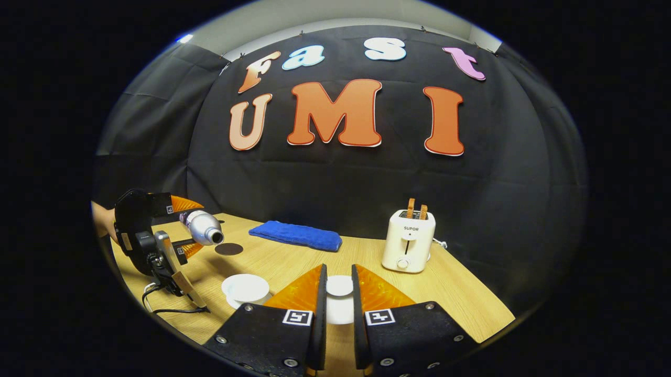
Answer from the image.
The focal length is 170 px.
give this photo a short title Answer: gripper at a wooden table
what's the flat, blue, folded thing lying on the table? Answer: it looks like a folded blue towel.
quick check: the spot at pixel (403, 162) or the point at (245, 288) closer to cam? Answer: The point at (245, 288)
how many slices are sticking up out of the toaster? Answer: two
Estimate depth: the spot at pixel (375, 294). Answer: 3.7 inches
